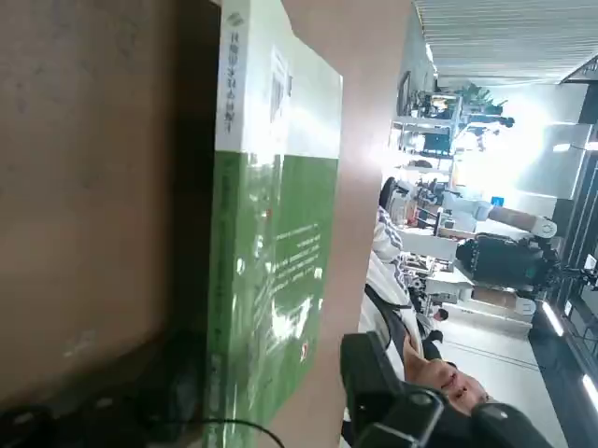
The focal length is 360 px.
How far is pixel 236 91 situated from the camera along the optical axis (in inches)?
4.65

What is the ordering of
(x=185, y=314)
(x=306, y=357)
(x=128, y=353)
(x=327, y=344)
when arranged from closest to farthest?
(x=128, y=353)
(x=185, y=314)
(x=306, y=357)
(x=327, y=344)

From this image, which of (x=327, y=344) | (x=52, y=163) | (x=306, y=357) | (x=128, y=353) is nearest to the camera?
(x=52, y=163)

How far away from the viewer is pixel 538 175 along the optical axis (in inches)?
238.35

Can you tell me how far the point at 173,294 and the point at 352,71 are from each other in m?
0.26

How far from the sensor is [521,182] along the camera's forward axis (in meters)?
6.14

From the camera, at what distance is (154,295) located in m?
0.15

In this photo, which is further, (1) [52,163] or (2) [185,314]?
(2) [185,314]

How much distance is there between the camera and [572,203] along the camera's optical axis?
19.402 ft

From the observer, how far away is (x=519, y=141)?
606.3cm

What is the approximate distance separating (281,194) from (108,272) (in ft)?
0.32

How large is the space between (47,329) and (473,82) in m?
7.22

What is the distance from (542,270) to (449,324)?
5.68 m

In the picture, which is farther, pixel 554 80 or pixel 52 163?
pixel 554 80

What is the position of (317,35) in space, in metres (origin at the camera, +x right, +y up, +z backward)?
(0.010, 0.132, -0.246)

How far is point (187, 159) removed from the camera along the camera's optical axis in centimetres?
15.1

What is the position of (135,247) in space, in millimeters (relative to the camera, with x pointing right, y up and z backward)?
(-61, -7, -133)

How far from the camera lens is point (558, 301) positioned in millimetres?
5897

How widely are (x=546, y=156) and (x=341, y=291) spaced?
22.872ft

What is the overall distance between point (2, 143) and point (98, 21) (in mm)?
46

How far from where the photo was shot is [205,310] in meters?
0.18

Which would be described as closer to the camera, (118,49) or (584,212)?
(118,49)

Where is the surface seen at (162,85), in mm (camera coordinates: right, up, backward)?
(-51, 52, -131)
